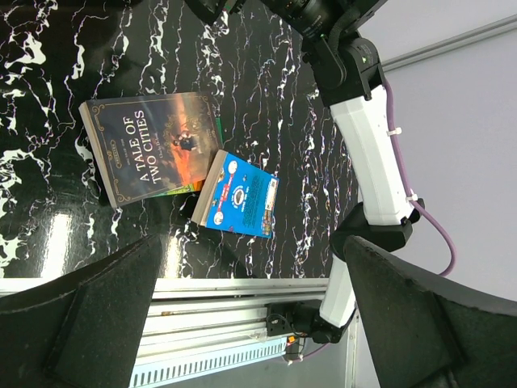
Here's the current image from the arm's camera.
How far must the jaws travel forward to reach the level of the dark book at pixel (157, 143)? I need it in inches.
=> approx. 11.4 inches
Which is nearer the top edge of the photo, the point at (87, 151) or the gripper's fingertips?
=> the point at (87, 151)
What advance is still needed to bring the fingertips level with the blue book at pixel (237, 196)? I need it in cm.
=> approx. 29.3 centimetres
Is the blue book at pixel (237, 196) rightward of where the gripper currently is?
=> no
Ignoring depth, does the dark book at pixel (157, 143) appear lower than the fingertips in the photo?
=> no
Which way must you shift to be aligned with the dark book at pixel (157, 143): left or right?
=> left
